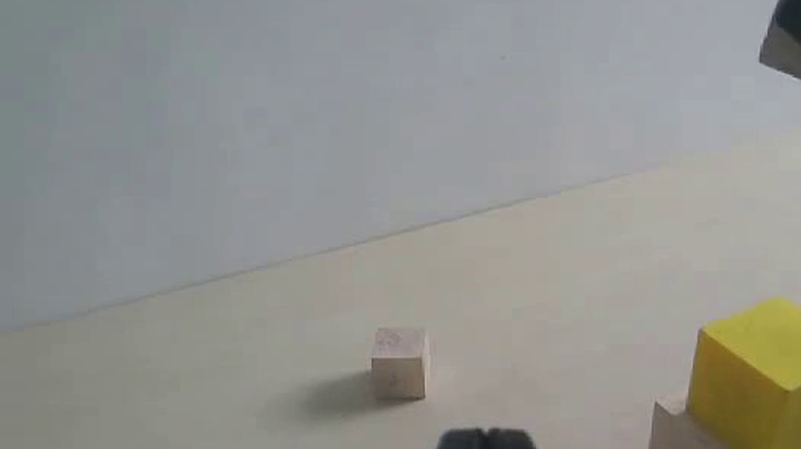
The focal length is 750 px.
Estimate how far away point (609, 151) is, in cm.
86.0
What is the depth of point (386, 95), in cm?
70.4
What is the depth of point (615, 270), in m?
0.717
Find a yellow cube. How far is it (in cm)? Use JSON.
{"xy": [777, 373], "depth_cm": 37.3}
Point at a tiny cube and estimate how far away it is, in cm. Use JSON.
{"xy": [401, 350], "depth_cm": 55.8}
